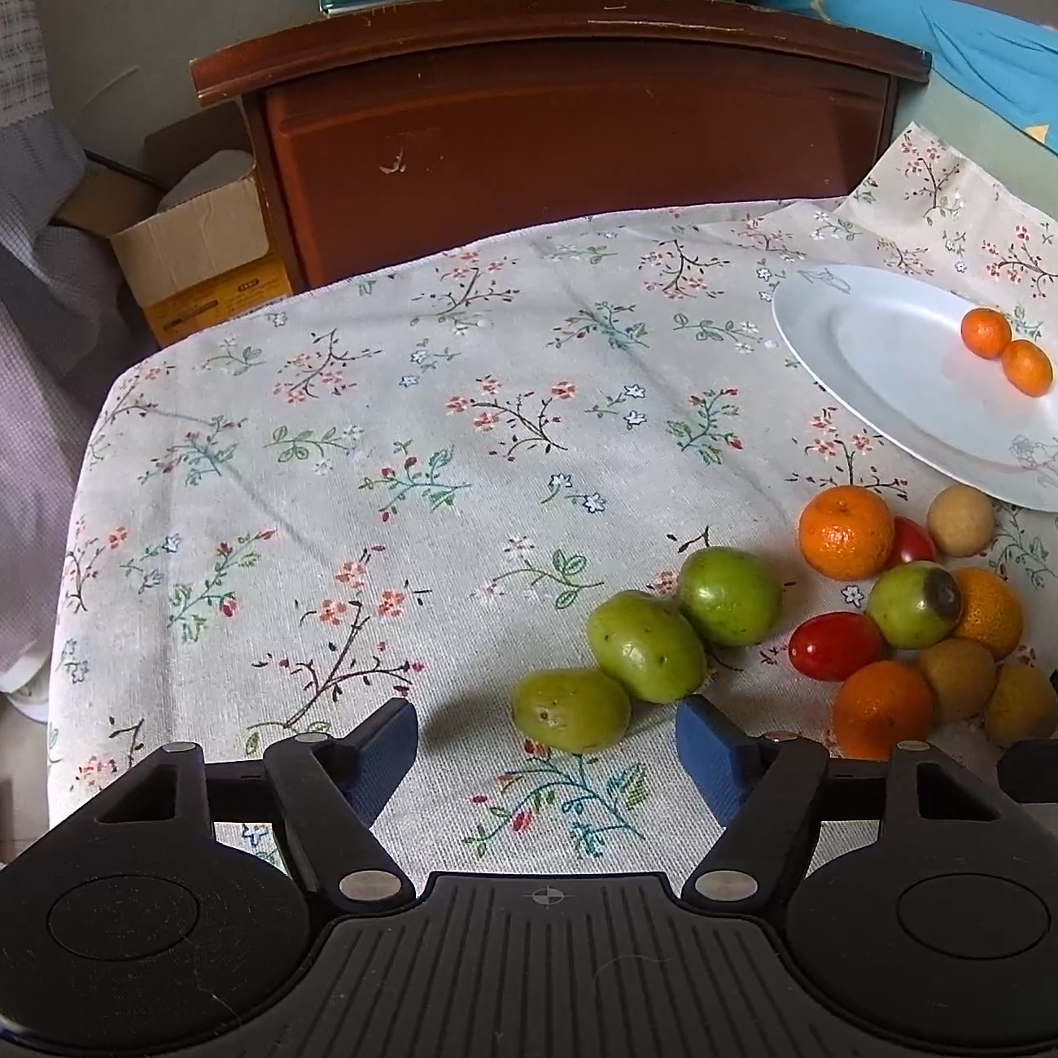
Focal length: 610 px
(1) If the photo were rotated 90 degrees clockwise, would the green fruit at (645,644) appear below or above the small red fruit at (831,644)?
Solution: above
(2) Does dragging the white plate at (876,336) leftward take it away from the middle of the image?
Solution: no
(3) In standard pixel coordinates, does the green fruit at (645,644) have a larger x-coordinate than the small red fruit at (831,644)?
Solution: no
